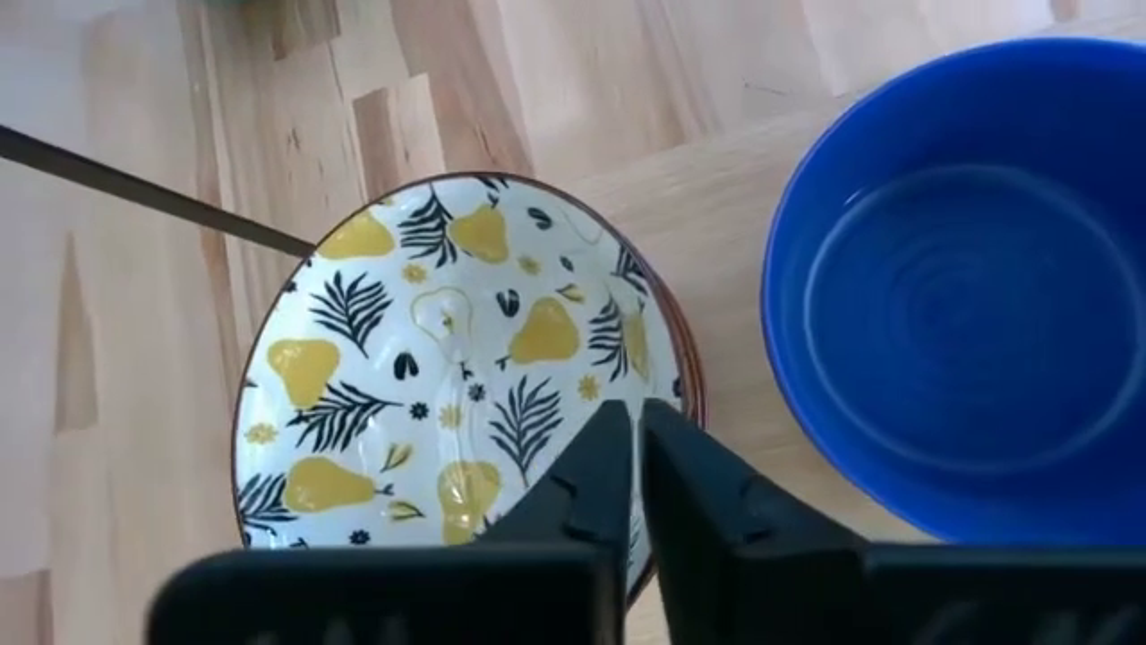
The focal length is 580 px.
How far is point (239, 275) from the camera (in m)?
0.30
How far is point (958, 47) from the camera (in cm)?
22.0
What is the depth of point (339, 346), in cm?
16.7
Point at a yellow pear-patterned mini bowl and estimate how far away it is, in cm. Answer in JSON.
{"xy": [468, 319], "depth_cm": 17.9}
